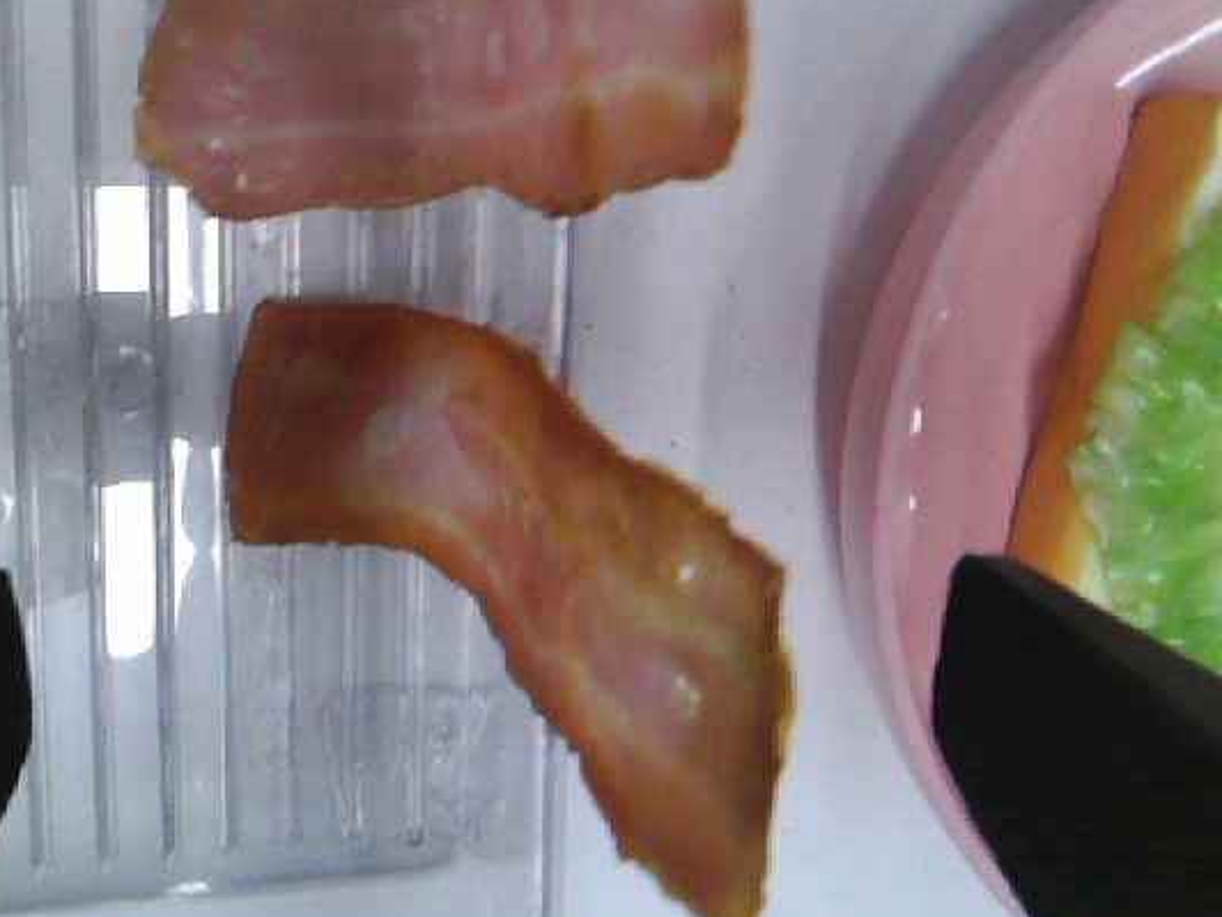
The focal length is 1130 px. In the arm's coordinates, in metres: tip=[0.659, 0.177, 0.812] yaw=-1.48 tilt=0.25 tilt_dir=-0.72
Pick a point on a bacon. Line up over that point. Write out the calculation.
Bacon: pixel (511, 580)
Where the gripper would land: (402, 461)
Gap right in the picture ≈ 0.013 m
Gap up in the picture ≈ -0.011 m
Picture right, in the arm's axes = (cos(yaw), sin(yaw)) = (cos(-1.48), sin(-1.48)) = (0.091, -0.996)
Picture up, in the arm's axes = (-sin(yaw), cos(yaw)) = (0.996, 0.091)
Move = gap right * picture right + gap up * picture up = 0.013 * (0.091, -0.996) + (-0.011) * (0.996, 0.091) = (-0.010, -0.014) m
Target = tip + move = (0.659, 0.177) + (-0.010, -0.014) = (0.649, 0.163) m
Distance to move = sqrt((-0.010)^2 + (-0.014)^2) = 0.017 m
Already lined up (within 0.02 m)? 0.017 < 0.02, so yes
